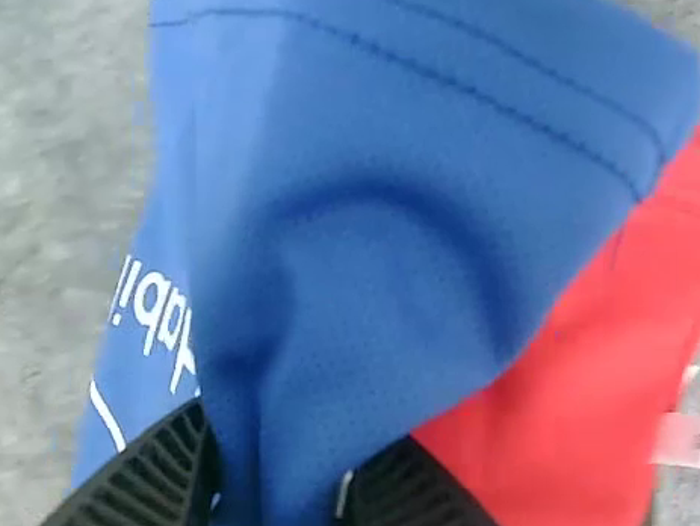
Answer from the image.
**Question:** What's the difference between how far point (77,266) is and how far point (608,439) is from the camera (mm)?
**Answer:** 36

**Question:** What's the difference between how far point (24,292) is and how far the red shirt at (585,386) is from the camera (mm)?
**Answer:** 36

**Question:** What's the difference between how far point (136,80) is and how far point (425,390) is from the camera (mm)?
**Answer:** 135

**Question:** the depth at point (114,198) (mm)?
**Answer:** 243

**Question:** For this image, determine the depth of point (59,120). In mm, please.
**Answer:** 240

